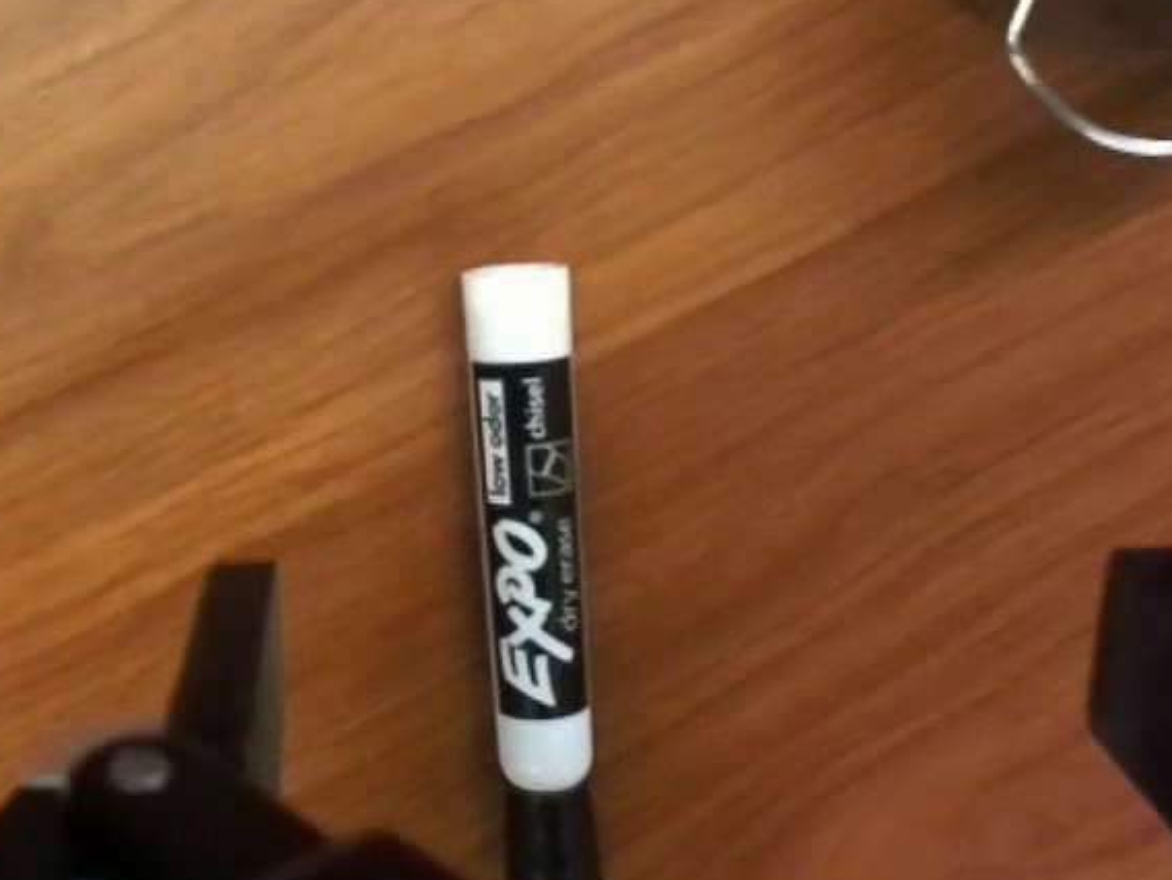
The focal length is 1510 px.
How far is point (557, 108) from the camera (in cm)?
25.9
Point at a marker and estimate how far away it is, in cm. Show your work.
Location: (509, 295)
Opposite edges: (485, 600), (583, 594)
Apparent size = √((583 − 485)² + (600 − 594)²) = 98 px
Real size ≈ 1.7 cm
Distance = focal length × real size / apparent size = 1510 × 1.7 / 98 = 26.2 cm
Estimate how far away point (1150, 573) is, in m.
0.148
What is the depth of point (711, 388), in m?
0.268
